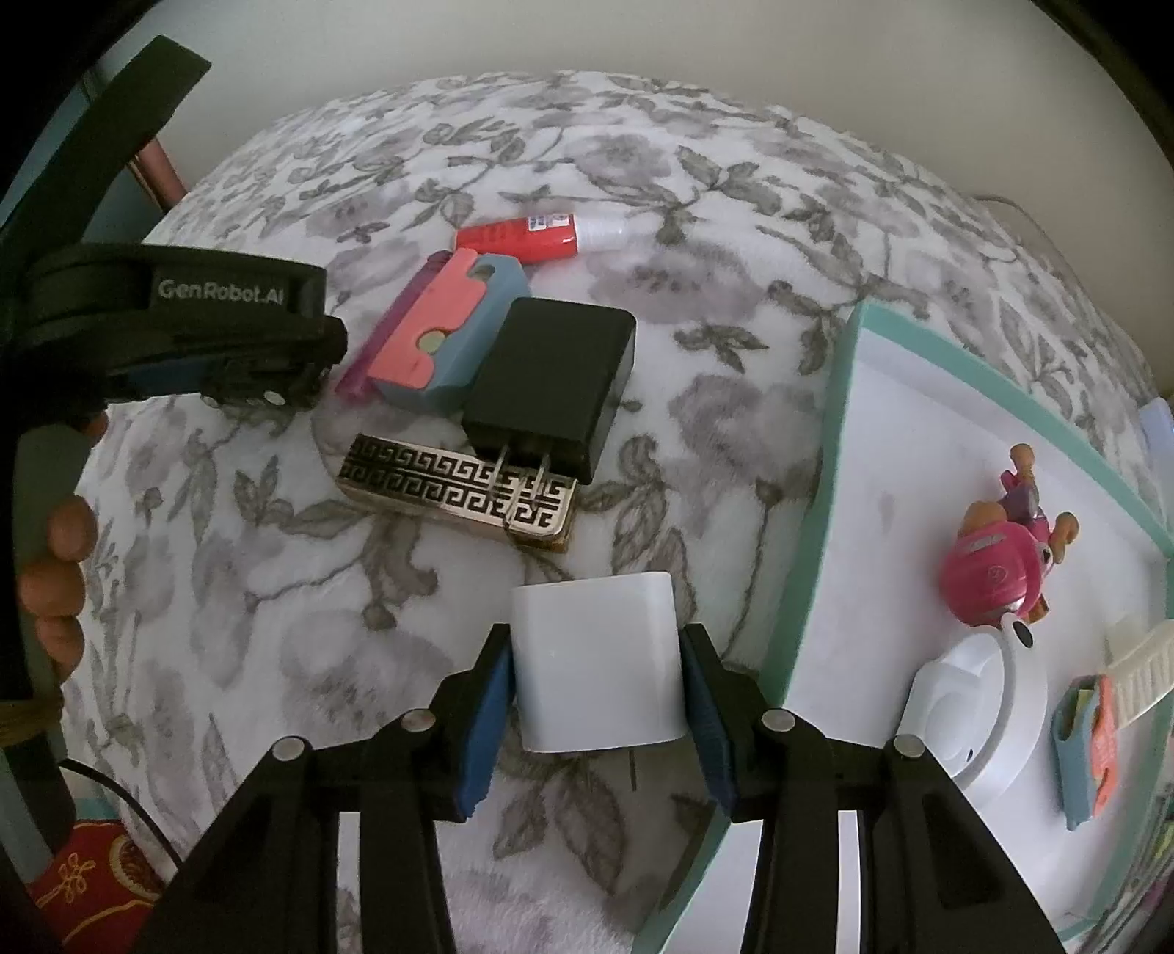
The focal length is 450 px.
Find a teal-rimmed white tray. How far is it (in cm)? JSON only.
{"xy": [837, 426], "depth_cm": 11.9}
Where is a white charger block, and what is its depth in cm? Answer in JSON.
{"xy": [596, 661], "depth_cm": 10.1}
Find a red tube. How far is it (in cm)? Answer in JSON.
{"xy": [536, 235], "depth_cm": 16.4}
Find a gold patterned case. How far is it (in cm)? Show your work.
Pixel: (456, 489)
Opposite edges: (449, 516), (465, 454)
Span in the image = sqrt((465 - 449)^2 + (516 - 454)^2) = 64 px
Physical span ≈ 2.0 cm
Distance from the camera = focal length * physical span / span in the image = 450 * 2.0 / 64 = 14.1 cm
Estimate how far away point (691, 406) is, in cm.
15.3
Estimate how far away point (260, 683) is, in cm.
12.8
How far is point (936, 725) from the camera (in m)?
0.103
